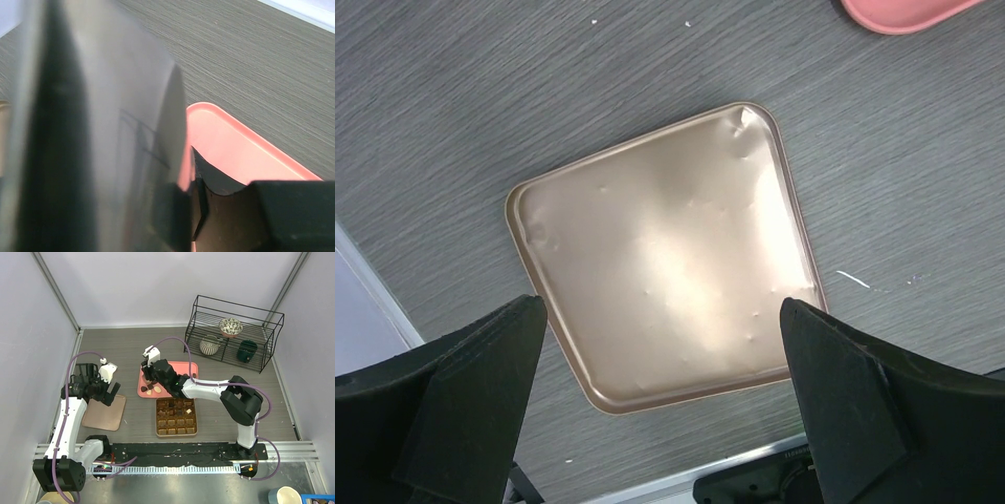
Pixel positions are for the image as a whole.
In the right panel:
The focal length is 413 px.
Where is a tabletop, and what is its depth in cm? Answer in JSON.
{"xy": [461, 95], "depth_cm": 26.6}
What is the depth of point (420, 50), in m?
0.261
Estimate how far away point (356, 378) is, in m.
0.074
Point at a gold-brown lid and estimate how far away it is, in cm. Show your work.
Pixel: (659, 263)
Edge pixels: (630, 141), (714, 393)
Size in the image = √((714 − 630)² + (393 − 141)²) = 266 px
Physical size ≈ 18.9 cm
Distance from the camera = focal length × physical size / size in the image = 413 × 18.9 / 266 = 29.3 cm
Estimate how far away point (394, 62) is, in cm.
26.6
